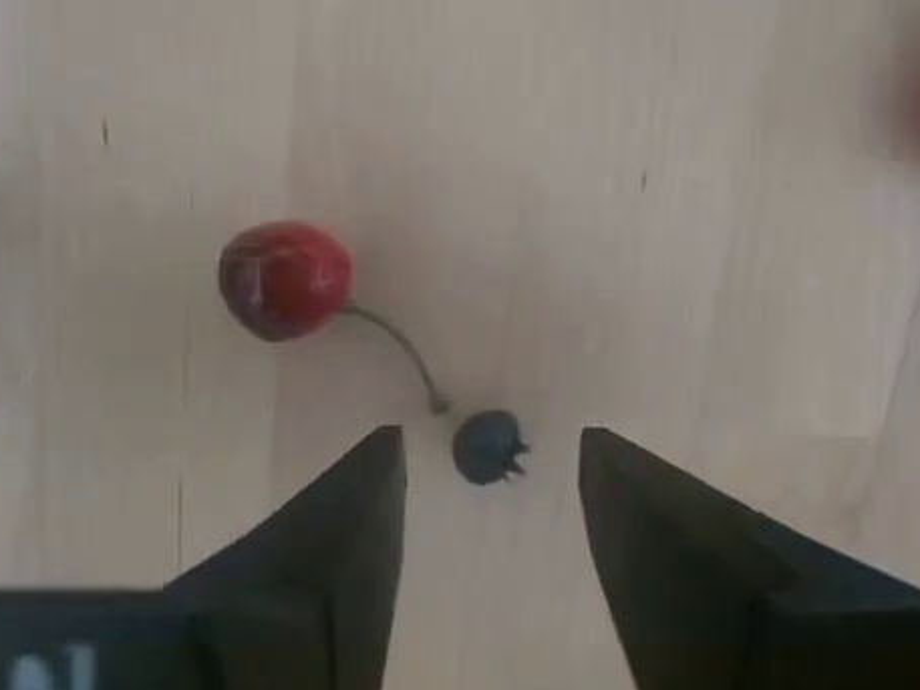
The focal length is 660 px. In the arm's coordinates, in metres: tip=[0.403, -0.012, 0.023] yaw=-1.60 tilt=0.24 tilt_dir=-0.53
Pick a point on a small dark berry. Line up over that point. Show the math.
Small dark berry: pixel (486, 443)
Spot straight below the gripper: (451, 424)
Gap right in the image ≈ 0.007 m
Gap up in the image ≈ -0.004 m
Image right, in the arm's axes = (cos(yaw), sin(yaw)) = (cos(-1.60), sin(-1.60)) = (-0.029, -1.000)
Image up, in the arm's axes = (-sin(yaw), cos(yaw)) = (1.000, -0.029)
Move = gap right * image right + gap up * image up = 0.007 * (-0.029, -1.000) + (-0.004) * (1.000, -0.029) = (-0.004, -0.007) m
Goal = tip + move = (0.403, -0.012) + (-0.004, -0.007) = (0.399, -0.019) m
Distance to move = sqrt((-0.004)^2 + (-0.007)^2) = 0.008 m
Lined up before the move (within 0.02 m)? 0.008 < 0.02, so yes
